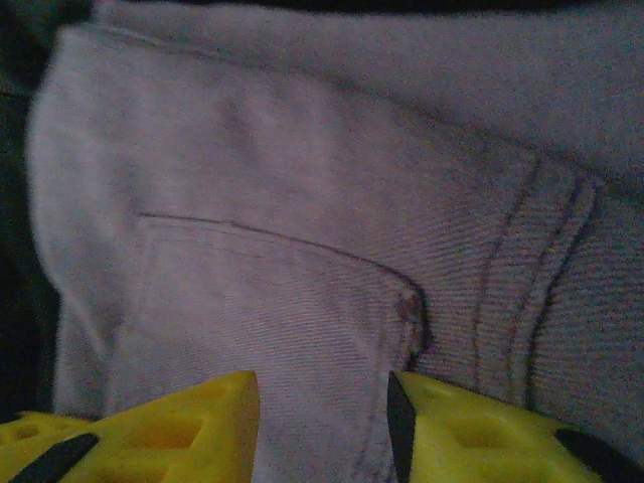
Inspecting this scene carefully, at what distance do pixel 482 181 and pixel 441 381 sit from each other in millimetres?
43

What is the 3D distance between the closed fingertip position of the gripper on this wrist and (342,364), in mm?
23

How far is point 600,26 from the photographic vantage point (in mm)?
75

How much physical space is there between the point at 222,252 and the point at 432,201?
0.075m

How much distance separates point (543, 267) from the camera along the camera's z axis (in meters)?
0.071

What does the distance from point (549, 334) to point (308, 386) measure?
2.96 inches

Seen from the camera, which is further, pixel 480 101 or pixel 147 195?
pixel 147 195

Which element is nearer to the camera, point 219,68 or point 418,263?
point 418,263

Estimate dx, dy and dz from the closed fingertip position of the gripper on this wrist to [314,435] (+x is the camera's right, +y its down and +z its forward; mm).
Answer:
(-2, 25, 31)

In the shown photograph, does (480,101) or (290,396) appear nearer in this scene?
(480,101)

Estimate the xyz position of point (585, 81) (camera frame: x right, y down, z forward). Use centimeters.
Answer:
(5.2, -3.1, 7.6)

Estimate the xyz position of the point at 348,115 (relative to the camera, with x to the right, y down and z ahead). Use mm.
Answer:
(8, -31, 95)

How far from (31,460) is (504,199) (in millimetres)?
208

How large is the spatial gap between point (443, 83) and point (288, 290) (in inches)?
2.79

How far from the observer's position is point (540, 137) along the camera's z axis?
0.079 metres

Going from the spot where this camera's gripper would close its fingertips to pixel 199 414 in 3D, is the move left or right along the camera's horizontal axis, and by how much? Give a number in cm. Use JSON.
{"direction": "left", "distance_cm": 2.3}

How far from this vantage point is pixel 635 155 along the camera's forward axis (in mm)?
70

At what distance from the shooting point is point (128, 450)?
0.198 feet

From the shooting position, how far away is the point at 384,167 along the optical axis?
8.9 centimetres

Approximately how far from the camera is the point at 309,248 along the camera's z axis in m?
0.110

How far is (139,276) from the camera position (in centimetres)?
15.9

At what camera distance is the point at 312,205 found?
104 mm

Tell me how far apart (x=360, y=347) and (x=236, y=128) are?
7.1 centimetres

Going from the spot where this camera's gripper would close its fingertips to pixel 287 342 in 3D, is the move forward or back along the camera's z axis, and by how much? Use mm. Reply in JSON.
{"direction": "forward", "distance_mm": 34}

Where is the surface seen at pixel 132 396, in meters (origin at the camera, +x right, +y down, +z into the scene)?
(-0.081, 0.068, 0.172)

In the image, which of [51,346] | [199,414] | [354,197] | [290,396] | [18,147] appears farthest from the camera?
[51,346]

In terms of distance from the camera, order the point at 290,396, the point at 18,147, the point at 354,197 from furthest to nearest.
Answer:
1. the point at 18,147
2. the point at 290,396
3. the point at 354,197
